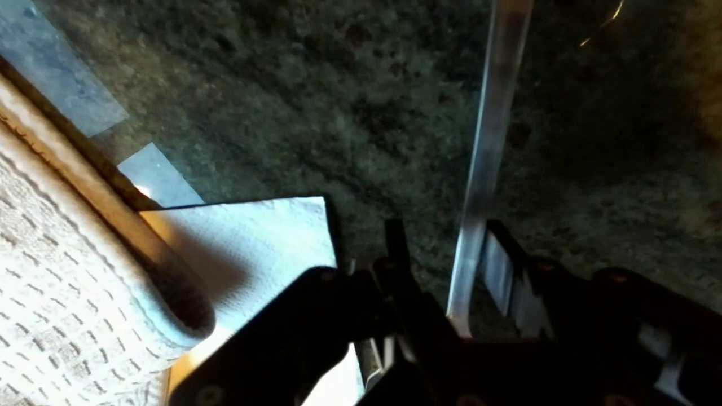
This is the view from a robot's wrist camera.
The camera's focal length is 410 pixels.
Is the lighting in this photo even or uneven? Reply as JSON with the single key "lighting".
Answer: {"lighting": "uneven"}
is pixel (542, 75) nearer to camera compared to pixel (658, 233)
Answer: Yes
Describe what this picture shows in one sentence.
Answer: A dark gripper reaches over a mottled dark countertop with a long, pale translucent strip, a white paper-like sheet and a patterned light cloth on it.
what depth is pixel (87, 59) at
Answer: 6.5 inches
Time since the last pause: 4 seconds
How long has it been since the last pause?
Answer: 4 seconds
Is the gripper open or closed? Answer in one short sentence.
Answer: The gripper looks partly open, with a gap between its fingers.
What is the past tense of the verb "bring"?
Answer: Brought
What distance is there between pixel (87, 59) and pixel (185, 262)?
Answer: 3.9 inches
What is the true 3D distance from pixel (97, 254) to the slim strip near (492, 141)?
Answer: 6.8 inches
